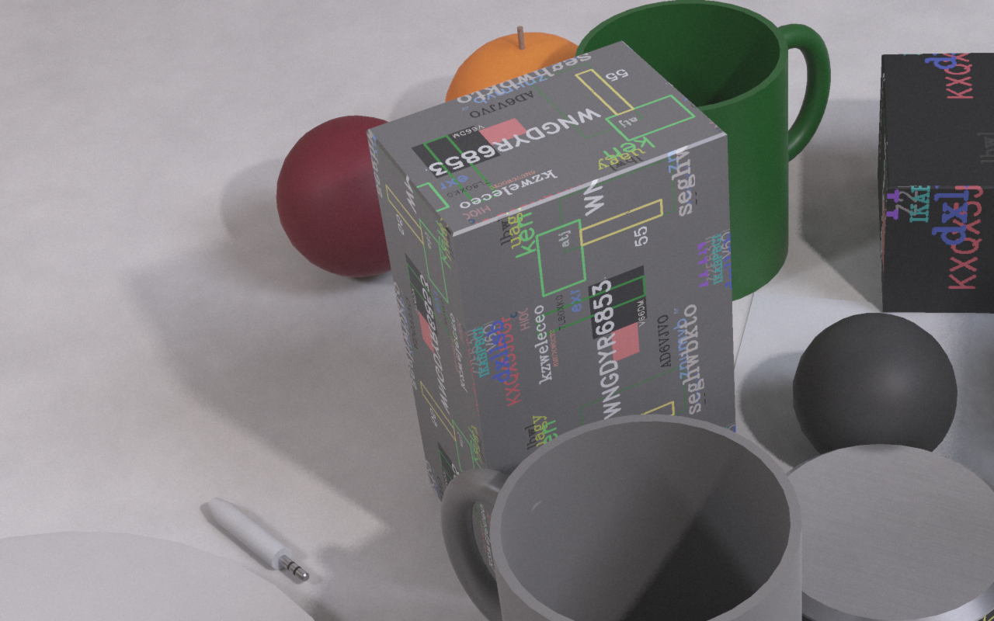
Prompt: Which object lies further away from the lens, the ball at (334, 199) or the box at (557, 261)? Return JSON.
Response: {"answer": "ball"}

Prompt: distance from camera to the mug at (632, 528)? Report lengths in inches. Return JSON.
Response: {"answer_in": 22}

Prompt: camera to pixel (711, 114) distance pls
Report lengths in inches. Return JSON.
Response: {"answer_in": 26}

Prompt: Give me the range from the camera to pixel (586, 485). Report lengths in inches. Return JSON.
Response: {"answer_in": 21}

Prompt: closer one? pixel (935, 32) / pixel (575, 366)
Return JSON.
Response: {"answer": "pixel (575, 366)"}

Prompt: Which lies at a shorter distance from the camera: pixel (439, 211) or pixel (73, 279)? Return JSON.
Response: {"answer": "pixel (439, 211)"}

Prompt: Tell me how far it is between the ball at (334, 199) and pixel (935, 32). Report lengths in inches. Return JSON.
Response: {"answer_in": 13}

